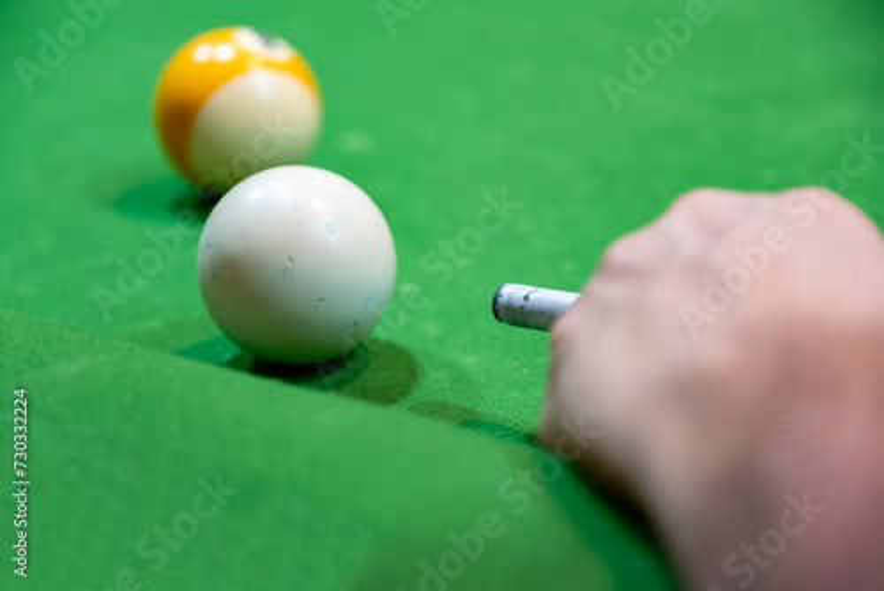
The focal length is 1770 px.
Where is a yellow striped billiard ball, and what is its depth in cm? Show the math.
Position in the image: (236, 107)
Edges: (160, 138), (312, 75)
Span in pixels = sqrt((312 - 160)^2 + (138 - 75)^2) = 165 px
Physical span ≈ 5.9 cm
Depth = focal length * physical span / span in pixels = 1770 * 5.9 / 165 = 63.3 cm
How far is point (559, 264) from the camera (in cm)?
61.2
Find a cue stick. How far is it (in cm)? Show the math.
Position in the image: (531, 305)
Edges: (492, 305), (573, 305)
Span in pixels = 573 - 492 = 81 px
Physical span ≈ 2.2 cm
Depth = focal length * physical span / span in pixels = 1770 * 2.2 / 81 = 48.1 cm
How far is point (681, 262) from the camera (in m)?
0.390
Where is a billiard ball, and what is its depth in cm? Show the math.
Position in the image: (296, 264)
Edges: (202, 232), (389, 296)
Span in pixels = sqrt((389 - 202)^2 + (296 - 232)^2) = 198 px
Physical span ≈ 5.7 cm
Depth = focal length * physical span / span in pixels = 1770 * 5.7 / 198 = 51.0 cm
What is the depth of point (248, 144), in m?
0.635
